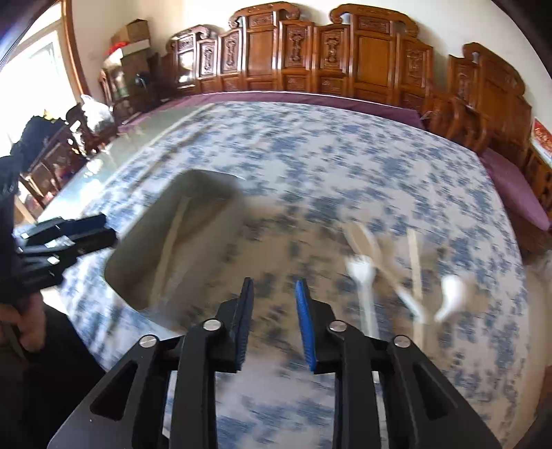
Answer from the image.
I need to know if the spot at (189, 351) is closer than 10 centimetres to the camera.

yep

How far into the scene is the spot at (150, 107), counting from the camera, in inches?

I'd estimate 53.4 inches.

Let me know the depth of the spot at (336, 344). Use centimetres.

Maybe 6.9 centimetres.

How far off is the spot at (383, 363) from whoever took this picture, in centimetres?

Close to 5.9 centimetres.

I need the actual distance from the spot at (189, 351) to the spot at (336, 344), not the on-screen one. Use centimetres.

That's roughly 5.2 centimetres.

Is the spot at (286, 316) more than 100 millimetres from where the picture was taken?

yep

